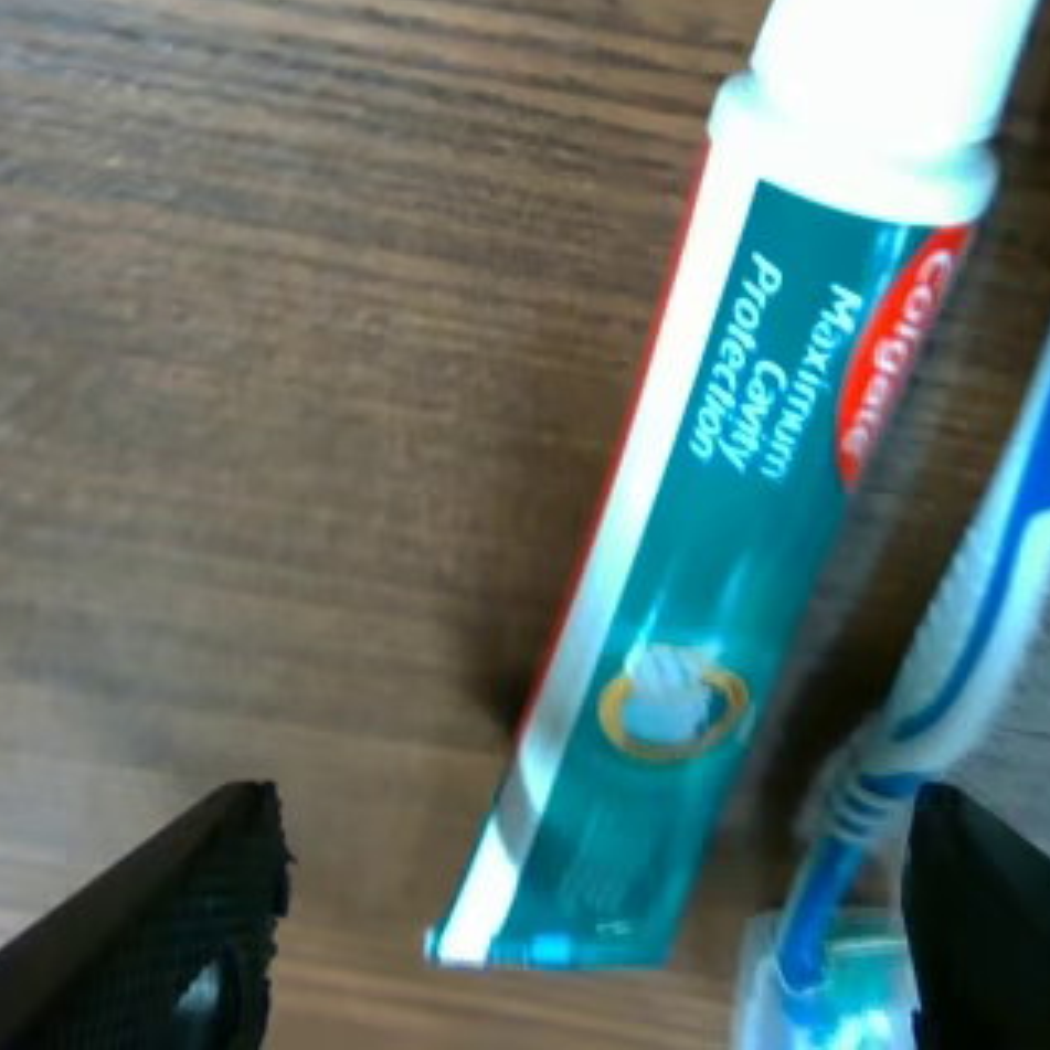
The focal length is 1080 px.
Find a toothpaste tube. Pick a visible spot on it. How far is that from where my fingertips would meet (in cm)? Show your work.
Where the fingertips would meet: pixel (589, 836), depth ≈ 9.5 cm
Toothpaste tube: pixel (842, 193), depth ≈ 7.3 cm
Ahead = object depth − fingertip depth = 7.3 − 9.5 = -2.2 cm
Right of the fingertips ≈ 1.8 cm
Down from the fingertips ≈ -5.2 cm
Straight-line distance = √(ahead² + right² + down²) = √((-2.2)² + 1.8² + (-5.2)²) = 5.9 cm
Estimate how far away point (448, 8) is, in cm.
8.8
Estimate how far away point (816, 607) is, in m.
0.122
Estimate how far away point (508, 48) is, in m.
0.090
